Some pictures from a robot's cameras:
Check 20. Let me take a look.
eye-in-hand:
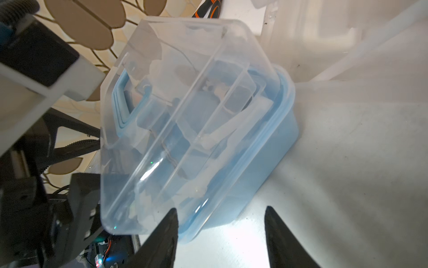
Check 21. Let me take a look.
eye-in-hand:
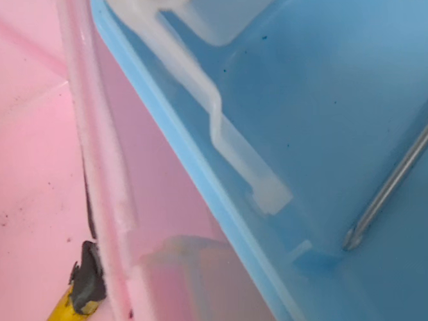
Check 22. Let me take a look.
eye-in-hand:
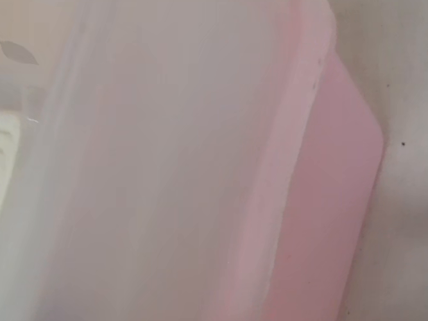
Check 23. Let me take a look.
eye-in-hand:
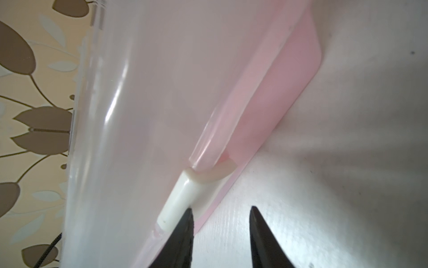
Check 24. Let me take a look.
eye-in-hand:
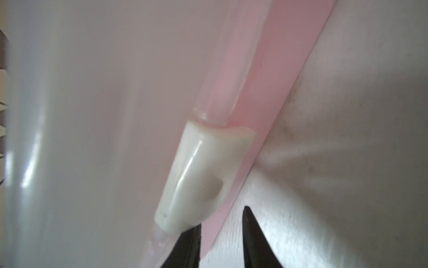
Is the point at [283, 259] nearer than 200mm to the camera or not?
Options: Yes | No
Yes
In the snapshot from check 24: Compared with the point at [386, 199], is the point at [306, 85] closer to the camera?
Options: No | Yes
No
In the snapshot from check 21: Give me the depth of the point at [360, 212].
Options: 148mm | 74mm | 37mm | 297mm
148mm
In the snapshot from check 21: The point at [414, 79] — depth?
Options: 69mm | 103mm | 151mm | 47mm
151mm
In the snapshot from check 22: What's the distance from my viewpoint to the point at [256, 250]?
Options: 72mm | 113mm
113mm
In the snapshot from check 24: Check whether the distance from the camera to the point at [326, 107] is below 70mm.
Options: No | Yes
No
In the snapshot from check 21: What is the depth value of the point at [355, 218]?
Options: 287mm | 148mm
148mm
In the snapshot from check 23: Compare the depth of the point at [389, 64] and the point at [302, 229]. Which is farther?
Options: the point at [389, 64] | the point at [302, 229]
the point at [302, 229]
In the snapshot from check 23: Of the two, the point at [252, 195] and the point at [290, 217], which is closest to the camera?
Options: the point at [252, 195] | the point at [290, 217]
the point at [290, 217]
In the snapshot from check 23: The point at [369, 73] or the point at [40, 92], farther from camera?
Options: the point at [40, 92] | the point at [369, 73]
the point at [40, 92]
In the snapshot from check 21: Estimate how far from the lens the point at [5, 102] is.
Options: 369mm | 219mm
219mm
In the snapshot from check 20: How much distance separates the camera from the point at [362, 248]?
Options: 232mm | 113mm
113mm
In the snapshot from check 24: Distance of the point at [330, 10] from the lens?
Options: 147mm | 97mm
97mm
